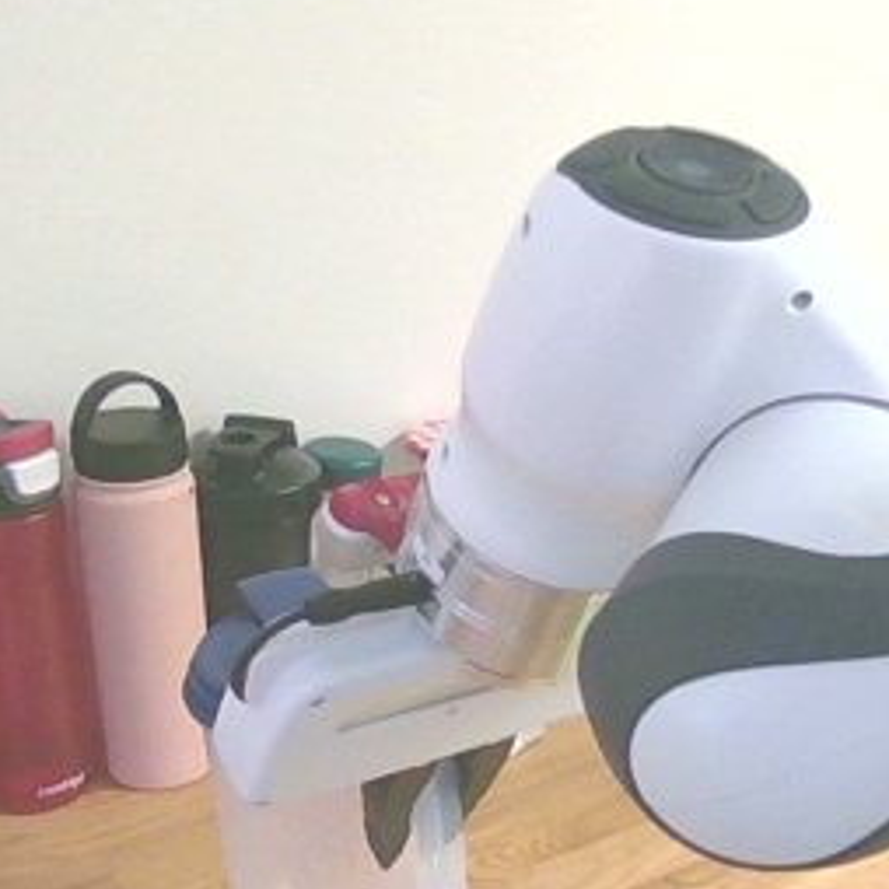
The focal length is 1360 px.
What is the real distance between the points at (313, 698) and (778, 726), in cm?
18.7
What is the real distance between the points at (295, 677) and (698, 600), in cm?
16.9
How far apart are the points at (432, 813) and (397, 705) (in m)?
0.119
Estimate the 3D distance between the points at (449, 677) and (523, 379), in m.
0.136
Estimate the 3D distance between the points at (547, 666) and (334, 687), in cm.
7.3
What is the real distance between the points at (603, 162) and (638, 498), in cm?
9.7
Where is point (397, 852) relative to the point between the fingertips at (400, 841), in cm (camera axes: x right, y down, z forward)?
0.1, 0.1, -1.9
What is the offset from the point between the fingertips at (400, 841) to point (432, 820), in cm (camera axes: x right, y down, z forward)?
1.6, -1.2, -1.8
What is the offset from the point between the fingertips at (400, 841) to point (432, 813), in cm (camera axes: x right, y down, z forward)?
1.6, -1.5, -1.9
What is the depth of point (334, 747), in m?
0.489
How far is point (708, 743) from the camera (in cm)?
33.6
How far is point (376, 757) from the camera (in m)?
0.509
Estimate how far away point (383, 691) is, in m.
0.476
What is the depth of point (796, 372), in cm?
39.0
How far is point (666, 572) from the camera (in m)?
0.361
